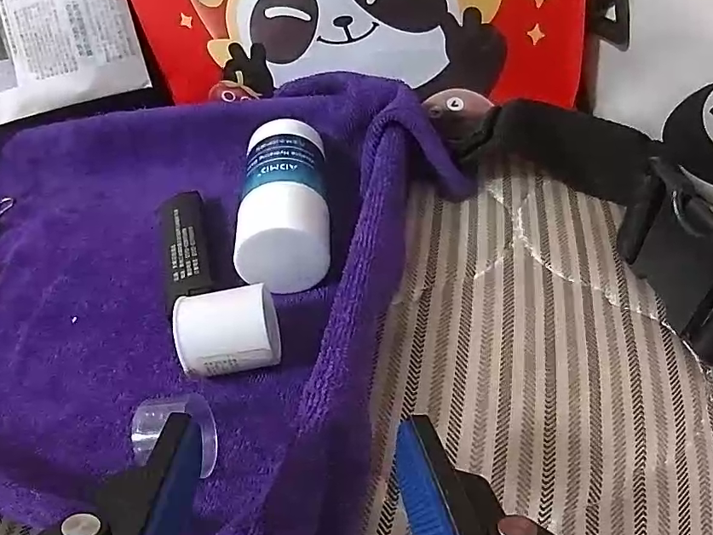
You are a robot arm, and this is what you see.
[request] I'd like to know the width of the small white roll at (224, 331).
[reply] About 3.4 cm.
